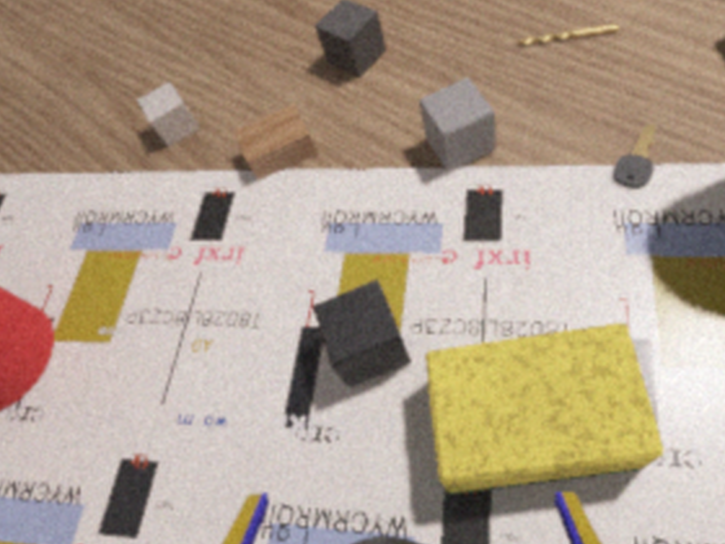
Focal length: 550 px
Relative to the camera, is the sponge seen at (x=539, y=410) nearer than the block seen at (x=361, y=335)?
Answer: yep
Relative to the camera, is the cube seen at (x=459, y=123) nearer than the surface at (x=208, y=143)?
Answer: yep
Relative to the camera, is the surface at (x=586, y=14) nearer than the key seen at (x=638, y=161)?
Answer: nope
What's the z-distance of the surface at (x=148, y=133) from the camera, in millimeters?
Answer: 387 millimeters
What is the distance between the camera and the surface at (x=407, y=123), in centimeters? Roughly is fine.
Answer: 34 centimeters
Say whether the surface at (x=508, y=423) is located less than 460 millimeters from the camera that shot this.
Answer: yep
